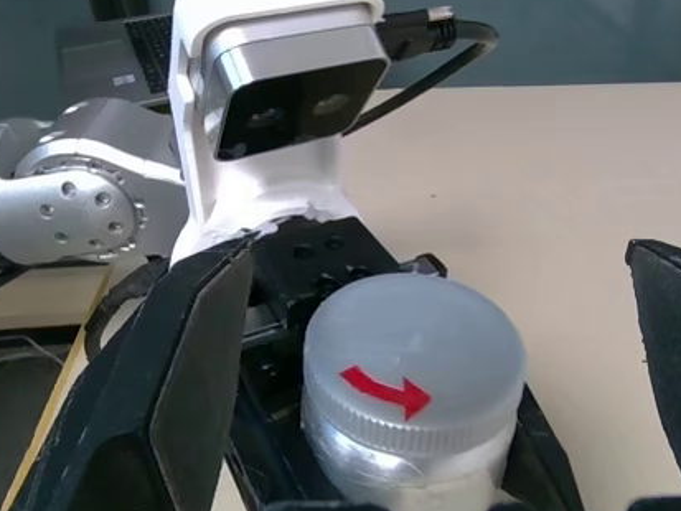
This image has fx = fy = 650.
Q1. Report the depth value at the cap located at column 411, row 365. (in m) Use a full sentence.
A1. The distance between the lens and the cap located at column 411, row 365 is 0.127 meters.

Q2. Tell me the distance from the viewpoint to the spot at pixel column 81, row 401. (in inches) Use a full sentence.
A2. Measured from the camera, the spot at pixel column 81, row 401 is 3.2 inches away.

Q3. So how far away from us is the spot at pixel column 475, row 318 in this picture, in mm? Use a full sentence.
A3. The spot at pixel column 475, row 318 appears at a camera distance of 137 millimeters.

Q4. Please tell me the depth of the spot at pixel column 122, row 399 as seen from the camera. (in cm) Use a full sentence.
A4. Looking through the camera, the spot at pixel column 122, row 399 is about 8.1 centimeters away.

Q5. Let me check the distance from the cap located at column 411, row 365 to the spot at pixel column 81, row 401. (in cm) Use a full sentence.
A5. The Euclidean distance from the cap located at column 411, row 365 to the spot at pixel column 81, row 401 measures 6.4 centimeters.

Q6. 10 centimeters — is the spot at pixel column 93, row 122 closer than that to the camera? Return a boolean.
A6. False

